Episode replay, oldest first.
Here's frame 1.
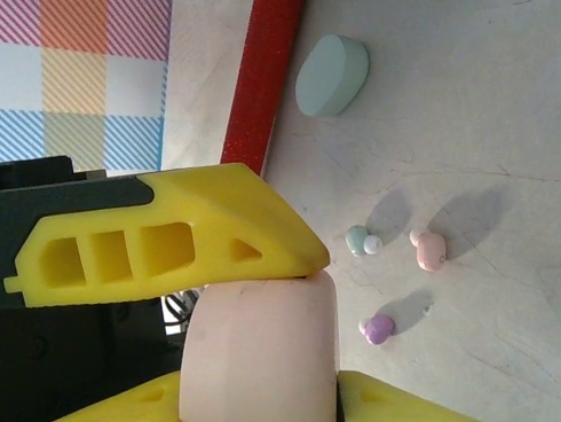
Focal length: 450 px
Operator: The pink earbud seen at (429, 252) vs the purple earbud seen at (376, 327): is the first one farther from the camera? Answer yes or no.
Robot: No
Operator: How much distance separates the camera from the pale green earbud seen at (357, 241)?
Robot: About 303 mm
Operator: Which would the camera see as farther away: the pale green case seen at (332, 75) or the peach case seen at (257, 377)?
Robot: The pale green case
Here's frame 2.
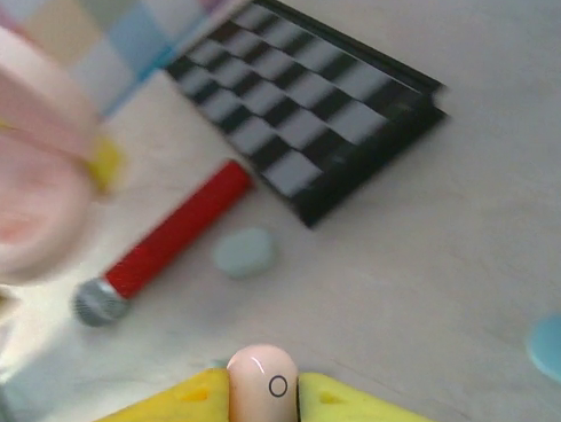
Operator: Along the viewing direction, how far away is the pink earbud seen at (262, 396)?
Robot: About 82 mm
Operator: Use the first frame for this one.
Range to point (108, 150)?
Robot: About 699 mm
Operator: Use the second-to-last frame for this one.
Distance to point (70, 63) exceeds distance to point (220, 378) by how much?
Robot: About 556 mm
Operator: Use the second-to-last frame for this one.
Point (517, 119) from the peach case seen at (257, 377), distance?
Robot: About 204 mm
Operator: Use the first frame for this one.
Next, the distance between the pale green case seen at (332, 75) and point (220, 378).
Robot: About 259 mm
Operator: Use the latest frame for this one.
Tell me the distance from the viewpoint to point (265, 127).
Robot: About 488 mm
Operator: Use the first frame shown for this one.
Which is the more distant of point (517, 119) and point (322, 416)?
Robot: Point (517, 119)
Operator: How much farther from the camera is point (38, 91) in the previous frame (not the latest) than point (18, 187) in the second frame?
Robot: 501 mm
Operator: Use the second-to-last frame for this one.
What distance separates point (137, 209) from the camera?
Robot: About 86 mm
